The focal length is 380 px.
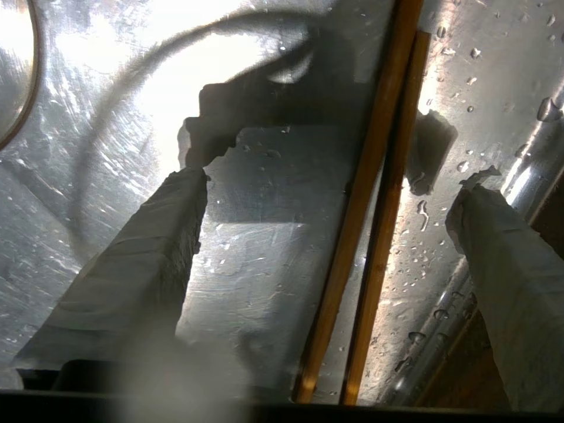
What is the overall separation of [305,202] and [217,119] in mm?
46

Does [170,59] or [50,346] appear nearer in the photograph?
[50,346]

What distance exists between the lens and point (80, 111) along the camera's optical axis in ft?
0.434

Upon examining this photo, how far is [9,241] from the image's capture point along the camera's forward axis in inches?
6.11

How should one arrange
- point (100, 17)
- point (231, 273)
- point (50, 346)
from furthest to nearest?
point (231, 273) > point (100, 17) > point (50, 346)

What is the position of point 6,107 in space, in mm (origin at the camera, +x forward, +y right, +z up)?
(131, -94, 35)

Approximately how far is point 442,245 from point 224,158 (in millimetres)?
97

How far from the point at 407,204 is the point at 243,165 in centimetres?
6.6

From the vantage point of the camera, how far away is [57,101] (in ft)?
0.428

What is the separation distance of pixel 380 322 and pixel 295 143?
9.6cm

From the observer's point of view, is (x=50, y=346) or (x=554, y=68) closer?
(x=50, y=346)

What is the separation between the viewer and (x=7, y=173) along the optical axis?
142 mm

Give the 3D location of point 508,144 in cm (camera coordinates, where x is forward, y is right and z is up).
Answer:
(13.7, 8.4, 2.5)

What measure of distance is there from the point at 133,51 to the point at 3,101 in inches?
1.92

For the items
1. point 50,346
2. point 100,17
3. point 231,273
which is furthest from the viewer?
point 231,273

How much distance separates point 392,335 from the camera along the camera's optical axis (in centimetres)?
17.9

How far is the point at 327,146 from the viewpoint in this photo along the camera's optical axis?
0.139 metres

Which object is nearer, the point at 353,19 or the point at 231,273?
the point at 353,19

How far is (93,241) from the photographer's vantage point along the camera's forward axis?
0.157 m

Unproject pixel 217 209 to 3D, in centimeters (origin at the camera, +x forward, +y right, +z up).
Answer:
(15.1, -2.5, 0.1)

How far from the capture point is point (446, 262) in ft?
0.528

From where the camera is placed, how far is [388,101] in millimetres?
128

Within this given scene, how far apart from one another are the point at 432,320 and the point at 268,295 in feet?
0.255
